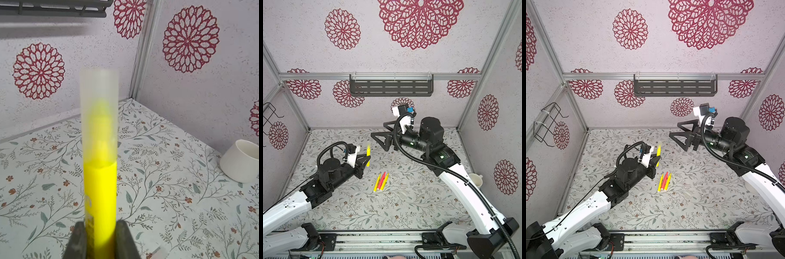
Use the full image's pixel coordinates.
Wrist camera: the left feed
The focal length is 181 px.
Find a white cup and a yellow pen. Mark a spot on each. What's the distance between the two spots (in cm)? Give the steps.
White cup: pixel (243, 161), depth ≈ 49.5 cm
Yellow pen: pixel (100, 192), depth ≈ 7.7 cm
Gap across the image ≈ 39.3 cm
Depth gap = 49.5 − 7.7 = 41.8 cm
Total distance = √(gap across the image² + depth gap²) = √(39.3² + 41.8²) = 57.4 cm
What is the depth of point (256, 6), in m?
0.495
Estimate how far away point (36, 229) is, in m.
0.372
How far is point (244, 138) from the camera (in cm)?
60.8
